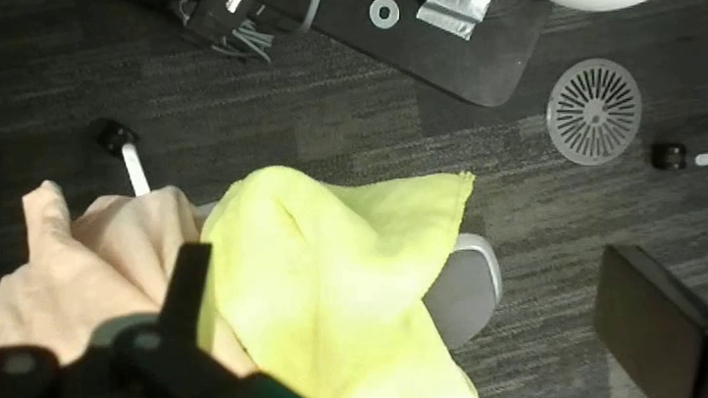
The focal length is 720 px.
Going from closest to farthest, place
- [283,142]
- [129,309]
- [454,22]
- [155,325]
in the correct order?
[155,325], [129,309], [454,22], [283,142]

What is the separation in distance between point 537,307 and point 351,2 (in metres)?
1.345

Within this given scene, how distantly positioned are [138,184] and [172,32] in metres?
0.305

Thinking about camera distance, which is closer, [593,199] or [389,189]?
[389,189]

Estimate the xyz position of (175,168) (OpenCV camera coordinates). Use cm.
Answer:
(-35.6, -6.1, 139.7)

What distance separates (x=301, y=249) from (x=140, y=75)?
1121mm

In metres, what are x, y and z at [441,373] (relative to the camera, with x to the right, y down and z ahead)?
(0.041, 0.084, 0.358)

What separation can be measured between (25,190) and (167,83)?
1.114ft

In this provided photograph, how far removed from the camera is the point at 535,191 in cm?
166.0

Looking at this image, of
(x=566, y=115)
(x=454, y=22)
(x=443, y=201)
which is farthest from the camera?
(x=566, y=115)

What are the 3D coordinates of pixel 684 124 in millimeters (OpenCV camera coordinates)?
(759, -174, 1763)

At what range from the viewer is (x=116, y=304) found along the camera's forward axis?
1.088 ft

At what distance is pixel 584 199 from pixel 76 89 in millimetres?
1135

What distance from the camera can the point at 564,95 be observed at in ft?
5.423

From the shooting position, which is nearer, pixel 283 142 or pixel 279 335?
pixel 279 335

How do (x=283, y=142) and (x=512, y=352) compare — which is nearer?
(x=283, y=142)

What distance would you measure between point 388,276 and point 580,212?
1464 millimetres

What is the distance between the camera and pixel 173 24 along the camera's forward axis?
1.356m

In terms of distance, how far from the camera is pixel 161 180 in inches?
54.79

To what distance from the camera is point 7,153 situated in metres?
1.293

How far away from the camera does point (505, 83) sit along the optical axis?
20.58 inches

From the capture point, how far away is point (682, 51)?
1733 mm

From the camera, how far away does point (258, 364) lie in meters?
0.326
